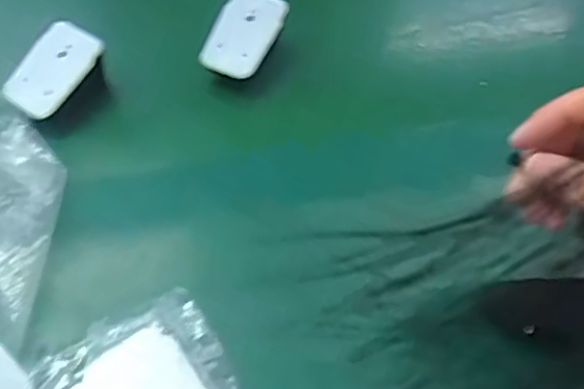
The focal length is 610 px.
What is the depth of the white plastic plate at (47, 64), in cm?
42.2
